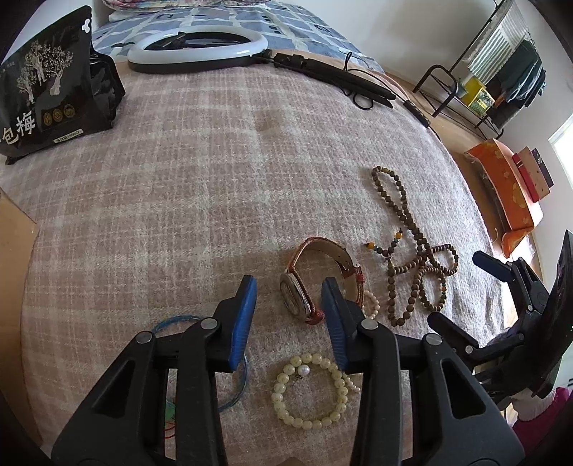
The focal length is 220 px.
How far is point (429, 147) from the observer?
0.304 meters

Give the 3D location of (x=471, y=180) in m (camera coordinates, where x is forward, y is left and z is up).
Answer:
(1.043, -1.199, 0.296)

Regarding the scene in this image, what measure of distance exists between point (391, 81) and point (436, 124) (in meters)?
1.211

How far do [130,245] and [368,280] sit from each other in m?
0.187

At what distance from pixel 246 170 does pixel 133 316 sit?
14.5 centimetres

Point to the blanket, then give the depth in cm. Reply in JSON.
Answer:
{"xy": [215, 172], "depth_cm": 17.3}

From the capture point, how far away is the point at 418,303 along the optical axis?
17.4 centimetres

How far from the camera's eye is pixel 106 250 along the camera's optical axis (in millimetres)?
121

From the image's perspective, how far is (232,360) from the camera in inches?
2.40

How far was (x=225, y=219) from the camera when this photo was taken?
0.159 metres

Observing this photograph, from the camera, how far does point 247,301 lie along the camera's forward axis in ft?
0.307

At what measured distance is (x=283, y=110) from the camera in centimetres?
23.1

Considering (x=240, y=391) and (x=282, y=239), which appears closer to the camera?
(x=240, y=391)

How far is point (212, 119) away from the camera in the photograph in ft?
0.649

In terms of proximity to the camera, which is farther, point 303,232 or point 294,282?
point 303,232

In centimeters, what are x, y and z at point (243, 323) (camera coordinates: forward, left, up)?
(8.4, 1.8, -4.0)

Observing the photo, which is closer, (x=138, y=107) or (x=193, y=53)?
(x=138, y=107)

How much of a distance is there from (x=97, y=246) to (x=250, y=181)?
0.447 ft
